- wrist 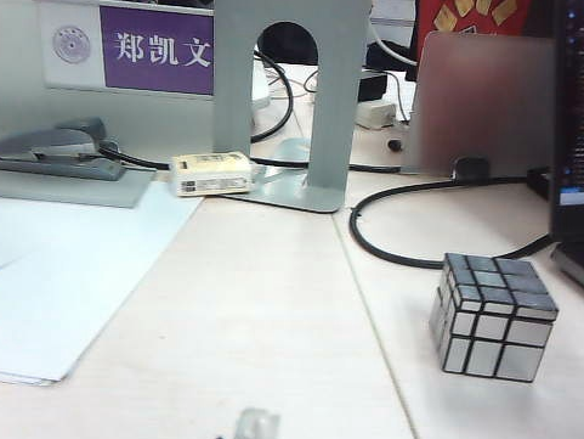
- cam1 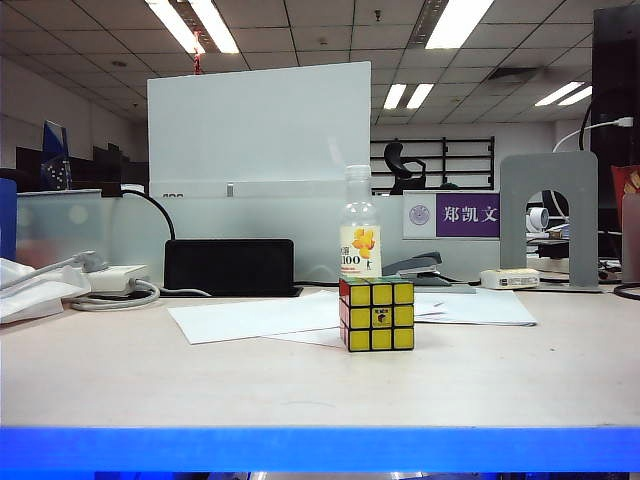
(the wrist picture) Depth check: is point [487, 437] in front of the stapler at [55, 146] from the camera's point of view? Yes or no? yes
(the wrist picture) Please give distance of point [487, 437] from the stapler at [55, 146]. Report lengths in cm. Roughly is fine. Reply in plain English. Roughly 46 centimeters in a straight line.
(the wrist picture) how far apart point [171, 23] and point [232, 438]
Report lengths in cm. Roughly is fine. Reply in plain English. approx 41 centimeters
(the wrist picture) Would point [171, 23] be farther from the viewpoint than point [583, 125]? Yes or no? yes
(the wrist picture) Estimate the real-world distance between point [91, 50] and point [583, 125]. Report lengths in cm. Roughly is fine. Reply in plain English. I'd say 46 centimeters.
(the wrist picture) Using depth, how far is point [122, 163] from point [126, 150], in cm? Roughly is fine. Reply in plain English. Just about 2 centimeters.
